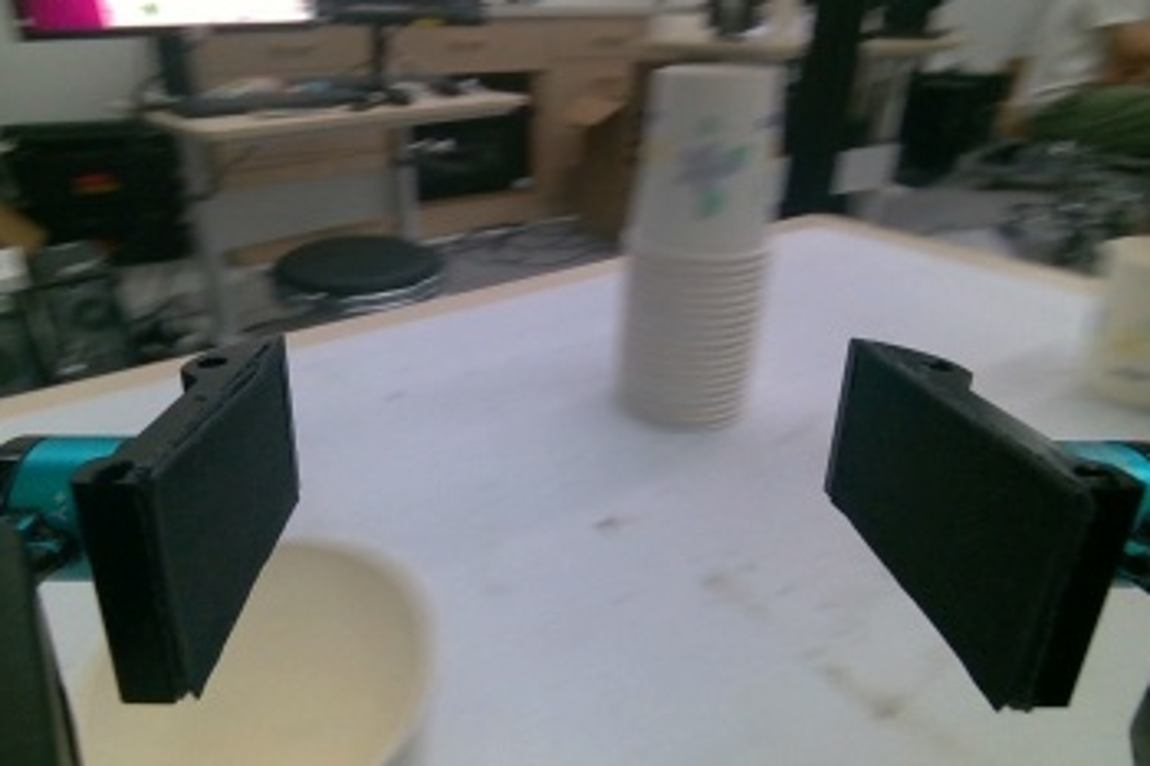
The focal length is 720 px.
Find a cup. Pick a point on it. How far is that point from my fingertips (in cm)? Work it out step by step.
Where the fingertips would meet: at (560, 417), depth ≈ 11.4 cm
Cup: at (1141, 359), depth ≈ 37.6 cm
Ahead = object depth - fingertip depth = 37.6 - 11.4 = 26.2 cm
Right of the fingertips ≈ 33.1 cm
Down from the fingertips ≈ -1.3 cm
Total distance = sqrt(ahead^2 + right^2 + down^2) = sqrt(26.2^2 + 33.1^2 + (-1.3)^2) = 42.2 cm
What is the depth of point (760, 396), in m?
0.41
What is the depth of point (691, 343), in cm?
35.1
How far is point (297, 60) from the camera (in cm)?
215.0
